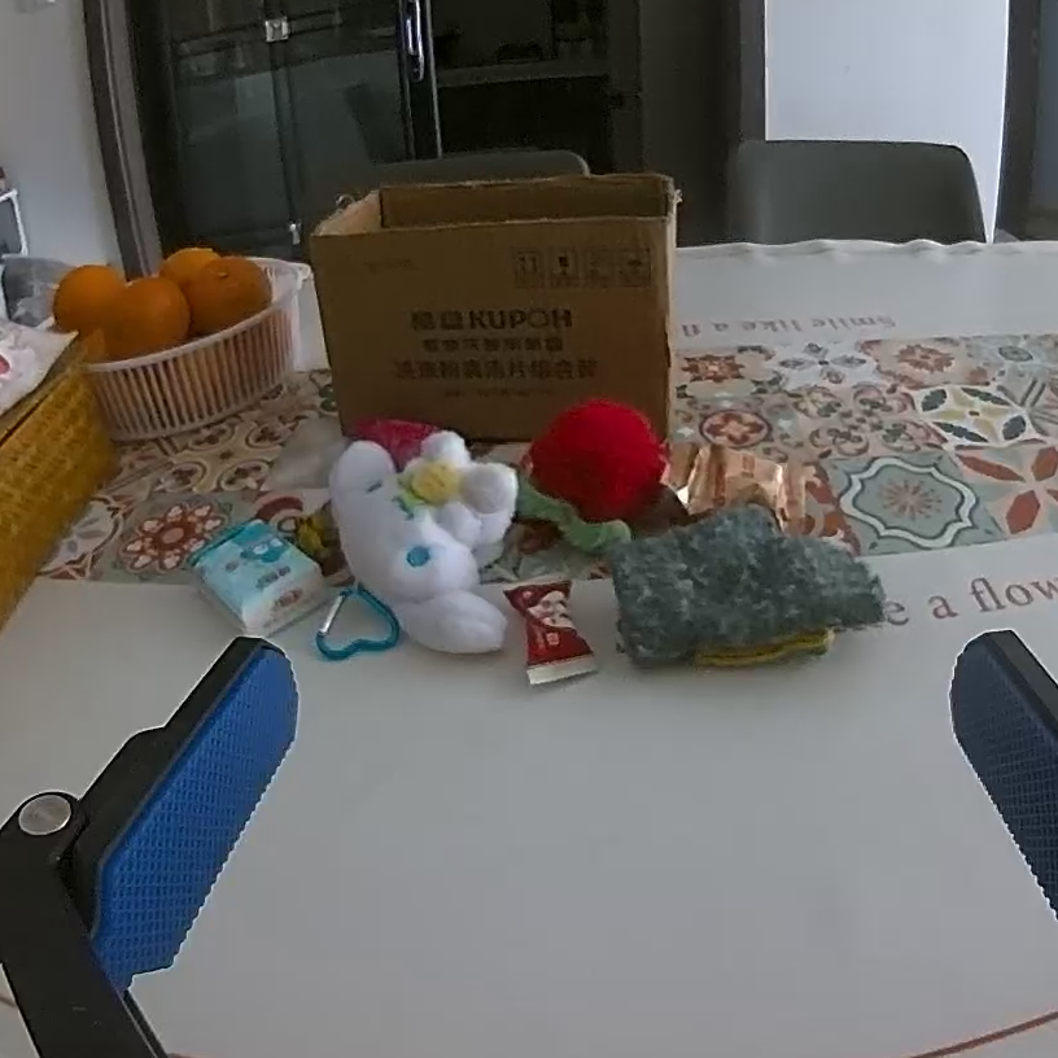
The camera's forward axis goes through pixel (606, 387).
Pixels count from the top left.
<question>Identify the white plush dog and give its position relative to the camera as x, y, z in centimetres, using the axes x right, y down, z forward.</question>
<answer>(-9.7, 5.9, 37.4)</answer>
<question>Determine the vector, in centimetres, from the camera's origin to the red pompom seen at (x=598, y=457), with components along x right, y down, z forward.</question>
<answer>(-1.2, 2.4, 41.8)</answer>
